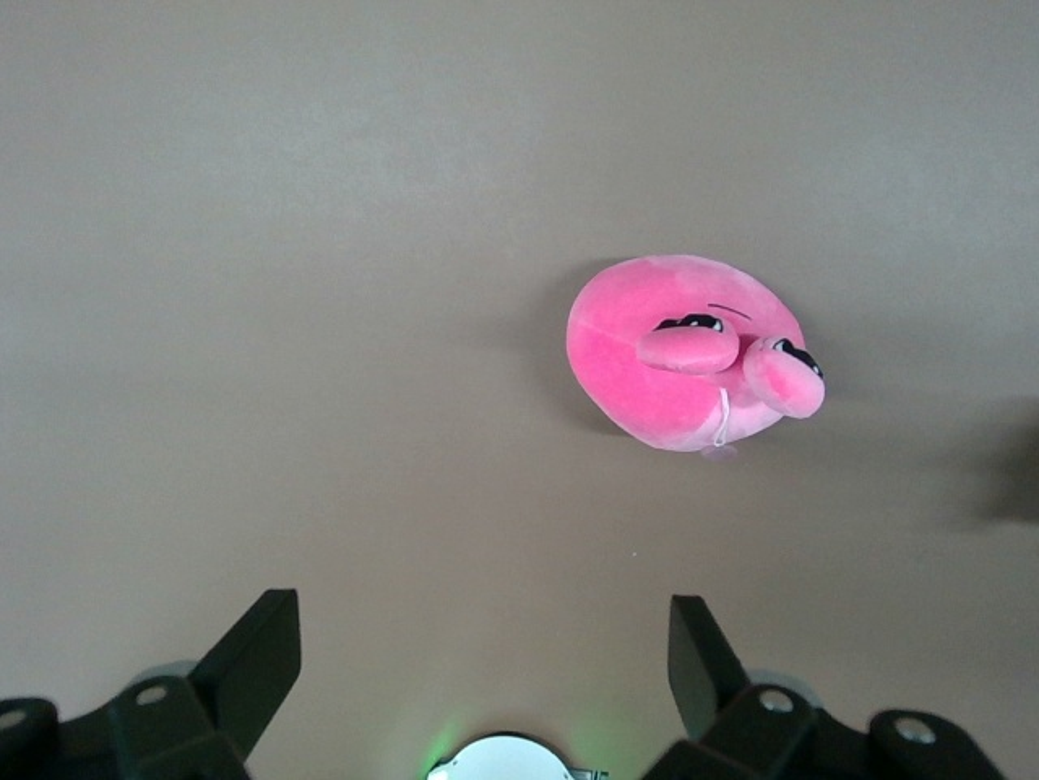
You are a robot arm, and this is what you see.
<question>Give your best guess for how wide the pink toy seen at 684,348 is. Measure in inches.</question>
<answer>7 in wide.</answer>
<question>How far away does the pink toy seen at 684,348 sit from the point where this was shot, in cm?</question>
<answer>The pink toy seen at 684,348 sits about 38 cm away.</answer>
